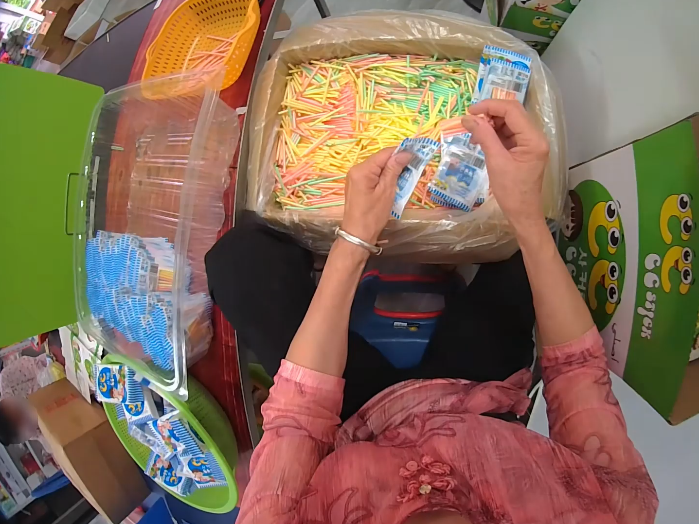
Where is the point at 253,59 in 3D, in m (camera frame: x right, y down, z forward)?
(-0.170, -0.327, 0.394)

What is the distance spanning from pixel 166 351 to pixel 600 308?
24.96 inches

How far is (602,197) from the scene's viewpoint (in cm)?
30.1

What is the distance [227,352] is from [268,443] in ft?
0.81

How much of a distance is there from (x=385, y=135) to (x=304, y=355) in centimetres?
33.6

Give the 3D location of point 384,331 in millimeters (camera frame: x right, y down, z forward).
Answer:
(67, 136, 573)

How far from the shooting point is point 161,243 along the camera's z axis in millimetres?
459

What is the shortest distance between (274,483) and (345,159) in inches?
16.91

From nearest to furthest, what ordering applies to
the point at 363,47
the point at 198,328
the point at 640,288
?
the point at 640,288 → the point at 363,47 → the point at 198,328

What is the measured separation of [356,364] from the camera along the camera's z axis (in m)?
0.45

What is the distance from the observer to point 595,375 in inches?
8.98

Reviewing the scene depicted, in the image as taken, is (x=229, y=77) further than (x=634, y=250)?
Yes

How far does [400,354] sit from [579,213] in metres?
0.40

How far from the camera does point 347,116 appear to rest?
434 millimetres

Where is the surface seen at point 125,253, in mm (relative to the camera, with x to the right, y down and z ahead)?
(-387, -12, 410)

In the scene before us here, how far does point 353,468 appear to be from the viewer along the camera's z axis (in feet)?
0.80

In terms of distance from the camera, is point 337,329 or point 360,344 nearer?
point 337,329

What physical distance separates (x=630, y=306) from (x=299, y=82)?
1.851 ft

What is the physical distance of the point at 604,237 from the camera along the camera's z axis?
29.8 centimetres

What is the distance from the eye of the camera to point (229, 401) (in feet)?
1.63

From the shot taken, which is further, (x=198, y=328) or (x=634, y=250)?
(x=198, y=328)

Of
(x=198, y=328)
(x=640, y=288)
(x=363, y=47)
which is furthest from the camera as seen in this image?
(x=198, y=328)

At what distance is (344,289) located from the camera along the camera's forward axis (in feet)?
1.11
